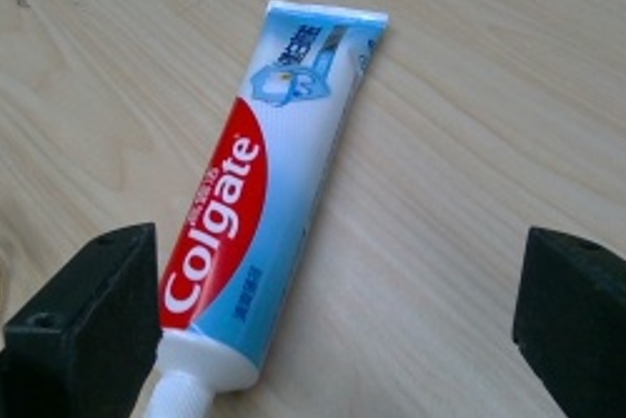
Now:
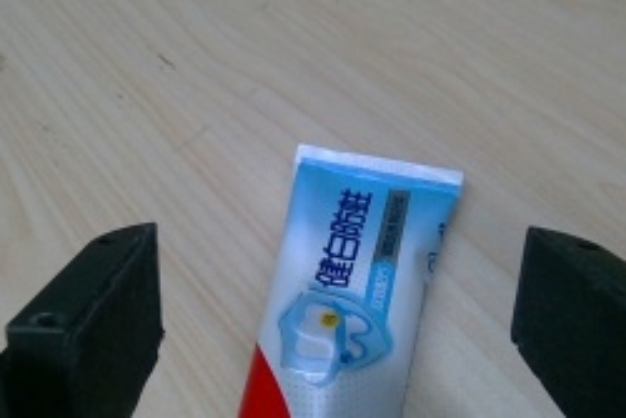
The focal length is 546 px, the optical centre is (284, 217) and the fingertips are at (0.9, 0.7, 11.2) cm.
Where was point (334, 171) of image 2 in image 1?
[294, 14]
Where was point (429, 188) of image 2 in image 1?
[363, 24]
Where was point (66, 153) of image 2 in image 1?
[92, 18]
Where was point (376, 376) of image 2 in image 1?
[318, 107]
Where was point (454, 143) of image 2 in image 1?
[386, 6]
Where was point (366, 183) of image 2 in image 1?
[318, 21]
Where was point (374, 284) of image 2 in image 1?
[318, 61]
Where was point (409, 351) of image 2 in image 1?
[343, 105]
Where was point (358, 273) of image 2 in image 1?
[308, 58]
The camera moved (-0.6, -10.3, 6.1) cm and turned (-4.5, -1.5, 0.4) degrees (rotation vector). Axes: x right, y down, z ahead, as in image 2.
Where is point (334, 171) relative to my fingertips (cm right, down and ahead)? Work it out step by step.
Same point in image 1: (294, 14)
Lens distortion: small
Without the rotation = (294, 14) rotated by (4.5, 1.5, -0.4) degrees = (307, -37)
Shift in y = -37 − 171 = -208 px
Pixels from centre = -37 − 217 = -254 px
Depth = (focal length × move down − pixels from centre × move ahead) ÷ shift = (546 × (-10.3) − (-254) × 6.1) ÷ (-208) = (-5623.8 − (-1549.4)) ÷ (-208) = -4074.4 ÷ (-208) = 19.6 cm
Right of the camera = (x − centre x) × depth ÷ focal length = (334 − 284) × 19.6 ÷ 546 = 1.8 cm
Down from the camera = (y − centre y) × depth ÷ focal length = (171 − 217) × 19.6 ÷ 546 = -1.7 cm
From the fingertips = (right, down, depth) − fingertips = (1.8, -1.7, 19.6) − (0.9, 0.7, 11.2) = (0.9, -2.4, 8.4) cm
If I closed now, would that point be between the fingertips? no
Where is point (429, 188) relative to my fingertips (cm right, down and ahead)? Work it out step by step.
Same point in image 1: (363, 24)
Lens distortion: small
Without the rotation = (363, 24) rotated by (4.5, 1.5, -0.4) degrees = (379, -27)
Shift in y = -27 − 188 = -215 px
Pixels from centre = -27 − 217 = -244 px
Depth = (focal length × move down − pixels from centre × move ahead) ÷ shift = (546 × (-10.3) − (-244) × 6.1) ÷ (-215) = (-5623.8 − (-1488.4)) ÷ (-215) = -4135.4 ÷ (-215) = 19.2 cm
Right of the camera = (x − centre x) × depth ÷ focal length = (429 − 284) × 19.2 ÷ 546 = 5.1 cm
Down from the camera = (y − centre y) × depth ÷ focal length = (188 − 217) × 19.2 ÷ 546 = -1.0 cm
From the fingertips = (right, down, depth) − fingertips = (5.1, -1.0, 19.2) − (0.9, 0.7, 11.2) = (4.2, -1.7, 8.0) cm
If I closed now, would that point be between the fingertips? no
